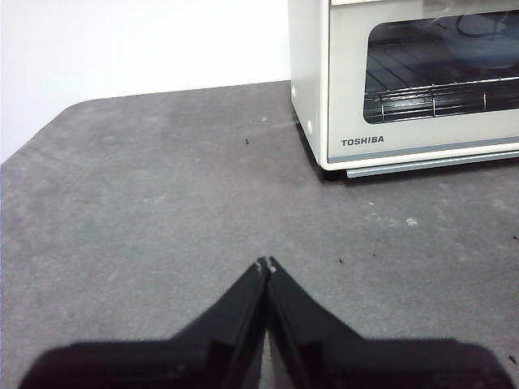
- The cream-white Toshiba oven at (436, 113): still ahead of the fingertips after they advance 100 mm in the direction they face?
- yes
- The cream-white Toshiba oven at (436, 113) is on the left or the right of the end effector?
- The answer is right.
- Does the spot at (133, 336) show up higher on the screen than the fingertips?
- No.
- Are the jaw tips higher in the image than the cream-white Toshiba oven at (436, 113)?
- No.
